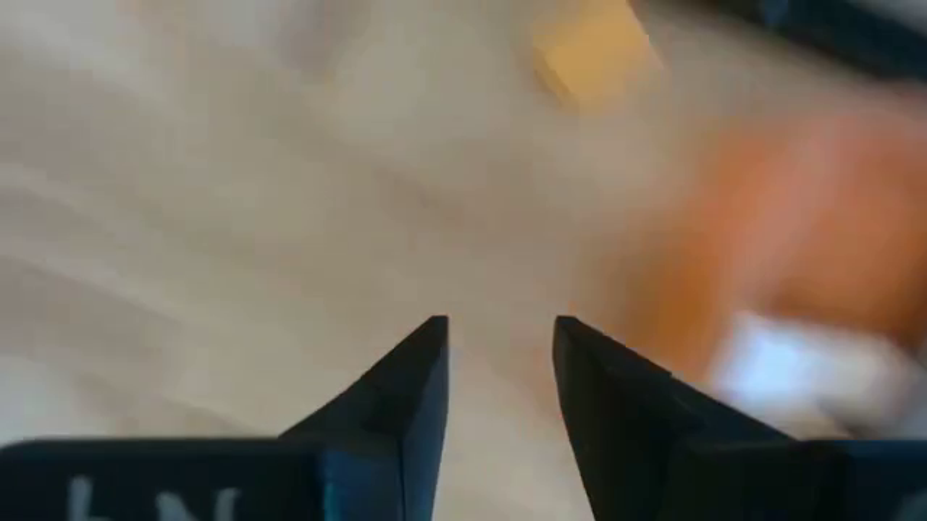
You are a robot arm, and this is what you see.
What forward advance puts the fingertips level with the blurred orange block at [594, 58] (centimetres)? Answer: About 9.6 centimetres along the axis.
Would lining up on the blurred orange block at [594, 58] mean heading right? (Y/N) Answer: Y
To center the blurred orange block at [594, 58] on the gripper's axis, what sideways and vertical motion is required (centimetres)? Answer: Shift 3.8 centimetres to the right and 6.5 centimetres up.
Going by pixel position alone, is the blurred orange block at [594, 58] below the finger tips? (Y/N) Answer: N.
